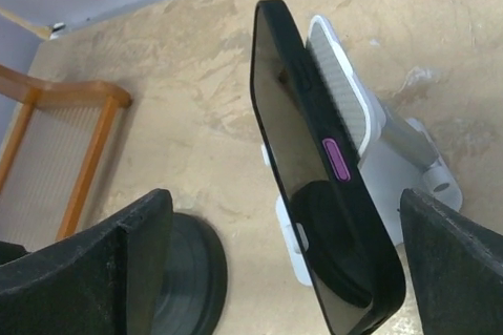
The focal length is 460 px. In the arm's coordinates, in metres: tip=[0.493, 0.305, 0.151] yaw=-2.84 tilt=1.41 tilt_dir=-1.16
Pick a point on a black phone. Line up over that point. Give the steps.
Black phone: at (315, 166)
Spot straight below the gripper: (326, 220)
Error right in the picture ≈ -0.001 m
Error up in the picture ≈ 0.020 m
Picture right, in the arm's axes = (cos(yaw), sin(yaw)) = (cos(-2.84), sin(-2.84)) = (-0.955, -0.297)
Picture up, in the arm's axes = (-sin(yaw), cos(yaw)) = (0.297, -0.955)
Move = error right * picture right + error up * picture up = -0.001 * (-0.955, -0.297) + 0.020 * (0.297, -0.955) = (0.007, -0.019) m
Goal = tip + move = (0.493, 0.305) + (0.007, -0.019) = (0.500, 0.286) m
Length of the move = sqrt(0.007^2 + (-0.019)^2) = 0.02025 m
Lined up before the move (within 0.02 m)? 0.02025 >= 0.02, so no
